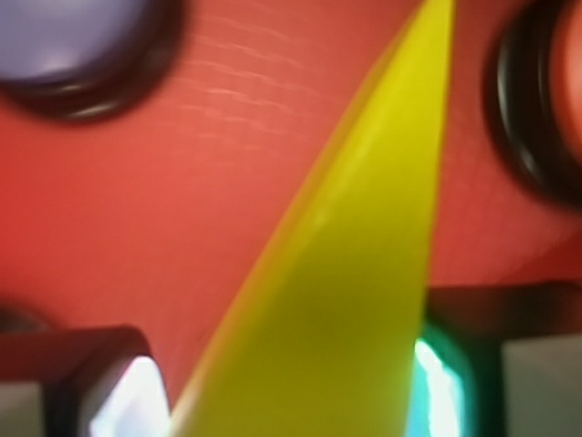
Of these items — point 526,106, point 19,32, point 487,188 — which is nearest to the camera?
point 19,32

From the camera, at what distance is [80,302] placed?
0.15 meters

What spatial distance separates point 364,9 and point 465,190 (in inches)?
2.97

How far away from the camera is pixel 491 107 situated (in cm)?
15.3

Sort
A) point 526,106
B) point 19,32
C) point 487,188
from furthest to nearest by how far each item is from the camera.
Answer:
1. point 487,188
2. point 526,106
3. point 19,32

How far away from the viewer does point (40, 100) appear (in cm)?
13.1

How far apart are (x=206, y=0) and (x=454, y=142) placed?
0.10 meters

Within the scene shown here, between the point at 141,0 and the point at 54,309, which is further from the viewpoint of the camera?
the point at 54,309

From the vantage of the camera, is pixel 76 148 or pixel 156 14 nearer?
pixel 156 14

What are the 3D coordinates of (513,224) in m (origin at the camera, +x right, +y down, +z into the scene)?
(0.084, 0.002, 0.161)

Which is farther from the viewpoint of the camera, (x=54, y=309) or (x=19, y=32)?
(x=54, y=309)

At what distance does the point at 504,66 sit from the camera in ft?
0.47

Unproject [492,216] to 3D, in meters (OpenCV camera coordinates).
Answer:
(0.076, -0.001, 0.160)

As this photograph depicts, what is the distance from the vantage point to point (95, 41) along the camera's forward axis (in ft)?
0.38

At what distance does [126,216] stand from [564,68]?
15.0 cm

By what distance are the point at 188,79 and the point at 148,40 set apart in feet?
0.07

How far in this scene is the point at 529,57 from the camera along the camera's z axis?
5.22 inches

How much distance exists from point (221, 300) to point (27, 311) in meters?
0.07

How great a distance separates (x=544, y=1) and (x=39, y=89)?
16.5 centimetres

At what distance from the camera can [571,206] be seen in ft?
0.52

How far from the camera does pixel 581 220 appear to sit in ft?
0.54

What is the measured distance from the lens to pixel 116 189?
0.493ft

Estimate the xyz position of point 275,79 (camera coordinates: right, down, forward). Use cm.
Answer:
(-0.5, -4.9, 14.9)
